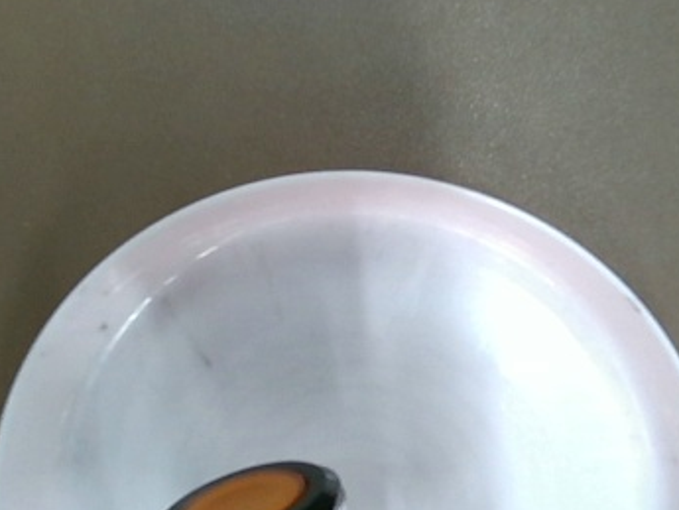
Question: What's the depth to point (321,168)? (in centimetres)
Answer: Roughly 19.4 cm

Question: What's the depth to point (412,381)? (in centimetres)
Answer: Roughly 19.5 cm

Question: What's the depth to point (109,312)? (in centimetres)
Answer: Roughly 19.1 cm

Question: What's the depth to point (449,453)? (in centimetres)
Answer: Roughly 19.6 cm

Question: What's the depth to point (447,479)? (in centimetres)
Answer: Roughly 19.7 cm

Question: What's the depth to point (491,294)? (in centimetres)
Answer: Roughly 19.0 cm

